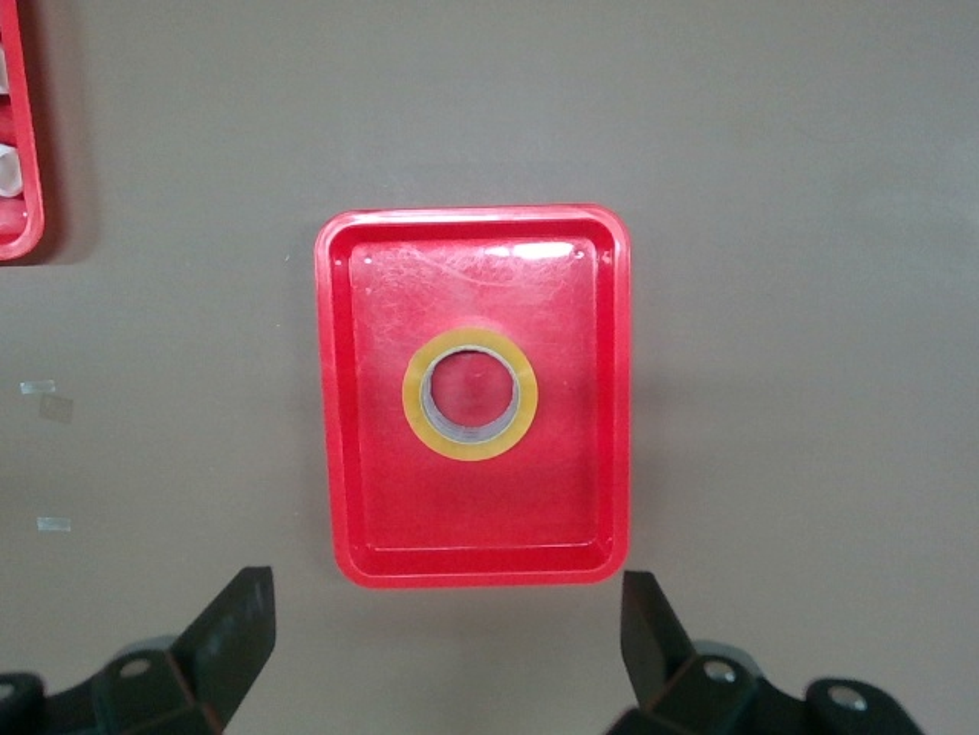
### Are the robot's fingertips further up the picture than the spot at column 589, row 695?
yes

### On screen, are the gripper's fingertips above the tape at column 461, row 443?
no

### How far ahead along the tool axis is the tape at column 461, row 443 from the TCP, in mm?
326 mm

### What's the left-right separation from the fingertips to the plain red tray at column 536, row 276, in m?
0.052 m to the right

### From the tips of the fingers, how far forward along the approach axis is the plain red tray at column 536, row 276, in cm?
37.2 cm

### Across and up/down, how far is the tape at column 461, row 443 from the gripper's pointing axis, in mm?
13 mm to the left; 39 mm down

